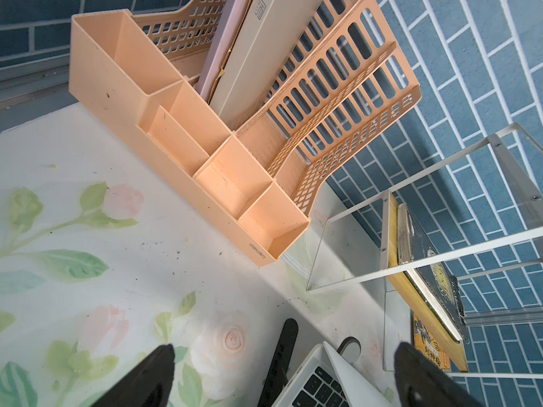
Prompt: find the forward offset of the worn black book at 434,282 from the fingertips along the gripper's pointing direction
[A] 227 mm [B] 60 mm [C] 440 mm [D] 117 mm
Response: [A] 227 mm

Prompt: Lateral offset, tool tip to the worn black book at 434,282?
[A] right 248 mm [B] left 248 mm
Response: [A] right 248 mm

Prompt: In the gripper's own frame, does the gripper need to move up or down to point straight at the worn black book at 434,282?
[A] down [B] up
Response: [A] down

